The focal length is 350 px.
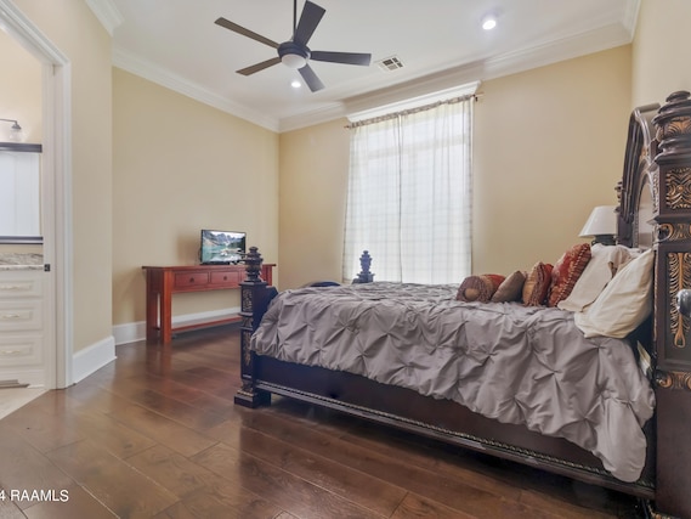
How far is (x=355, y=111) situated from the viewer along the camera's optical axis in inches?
199

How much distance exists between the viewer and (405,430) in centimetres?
186

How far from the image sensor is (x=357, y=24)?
3.41 m

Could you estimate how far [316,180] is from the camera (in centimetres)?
553

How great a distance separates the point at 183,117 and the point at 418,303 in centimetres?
419

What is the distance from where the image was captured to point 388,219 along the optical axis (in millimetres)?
4798

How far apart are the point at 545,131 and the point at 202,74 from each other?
411 cm

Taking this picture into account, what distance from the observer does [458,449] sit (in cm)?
180

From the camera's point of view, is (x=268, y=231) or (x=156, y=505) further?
(x=268, y=231)

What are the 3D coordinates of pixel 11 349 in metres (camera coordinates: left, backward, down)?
(2.53, -2.68, 0.68)

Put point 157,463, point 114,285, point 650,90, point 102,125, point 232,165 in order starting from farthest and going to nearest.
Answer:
point 232,165 → point 114,285 → point 102,125 → point 650,90 → point 157,463

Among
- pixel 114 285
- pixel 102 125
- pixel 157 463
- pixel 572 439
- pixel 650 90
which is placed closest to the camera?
pixel 572 439

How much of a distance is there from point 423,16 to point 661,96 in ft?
6.77

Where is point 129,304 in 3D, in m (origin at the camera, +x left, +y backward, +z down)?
(2.49, -4.06, 0.52)

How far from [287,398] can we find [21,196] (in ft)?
9.83

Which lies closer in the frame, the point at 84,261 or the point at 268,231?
the point at 84,261

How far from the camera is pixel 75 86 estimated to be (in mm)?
2842

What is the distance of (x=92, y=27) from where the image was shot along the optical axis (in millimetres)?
3101

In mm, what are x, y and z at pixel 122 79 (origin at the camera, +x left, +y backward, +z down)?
(2508, -3958, -2019)

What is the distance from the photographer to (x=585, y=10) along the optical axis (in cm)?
318

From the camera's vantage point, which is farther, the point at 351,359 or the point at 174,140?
the point at 174,140

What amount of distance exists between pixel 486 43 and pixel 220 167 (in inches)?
145

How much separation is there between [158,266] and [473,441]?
3.74 m
